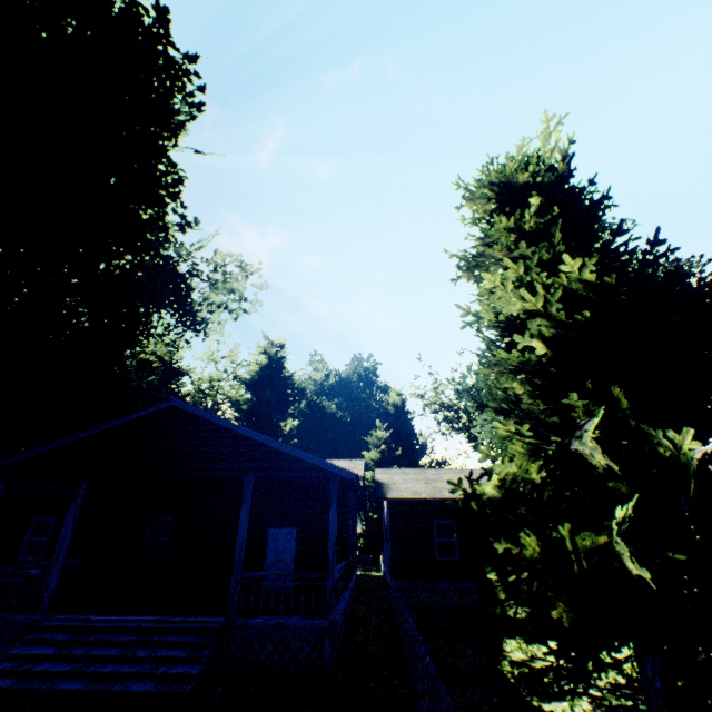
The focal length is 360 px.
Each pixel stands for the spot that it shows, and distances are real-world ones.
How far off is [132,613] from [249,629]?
12.1 feet

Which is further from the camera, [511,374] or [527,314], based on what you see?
[511,374]

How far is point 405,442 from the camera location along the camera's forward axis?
56344mm

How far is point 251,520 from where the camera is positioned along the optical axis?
14.5 m

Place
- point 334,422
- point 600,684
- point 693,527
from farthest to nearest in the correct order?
point 334,422, point 600,684, point 693,527

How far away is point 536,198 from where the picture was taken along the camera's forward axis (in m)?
8.61

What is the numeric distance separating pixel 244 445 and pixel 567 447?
8520 millimetres

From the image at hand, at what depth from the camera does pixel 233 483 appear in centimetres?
1196

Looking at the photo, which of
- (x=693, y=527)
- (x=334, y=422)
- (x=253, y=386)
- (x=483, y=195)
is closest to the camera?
(x=693, y=527)

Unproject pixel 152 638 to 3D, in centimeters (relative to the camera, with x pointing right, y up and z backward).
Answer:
(-477, -662, -836)

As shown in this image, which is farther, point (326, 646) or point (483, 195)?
point (483, 195)

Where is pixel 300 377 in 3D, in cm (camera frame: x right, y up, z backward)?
(-1062, -418, -6862)

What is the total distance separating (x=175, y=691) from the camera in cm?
710

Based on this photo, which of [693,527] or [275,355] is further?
[275,355]

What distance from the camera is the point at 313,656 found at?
28.0ft

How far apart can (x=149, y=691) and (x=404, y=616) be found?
19.5 feet

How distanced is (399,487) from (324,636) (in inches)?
382

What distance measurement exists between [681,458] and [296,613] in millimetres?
9826

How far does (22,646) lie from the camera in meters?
8.35

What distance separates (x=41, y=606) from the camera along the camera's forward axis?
30.0 feet

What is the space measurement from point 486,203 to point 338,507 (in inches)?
483

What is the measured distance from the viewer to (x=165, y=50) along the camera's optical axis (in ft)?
49.9

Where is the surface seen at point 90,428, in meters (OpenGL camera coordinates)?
(-7.91, -2.17, -10.62)
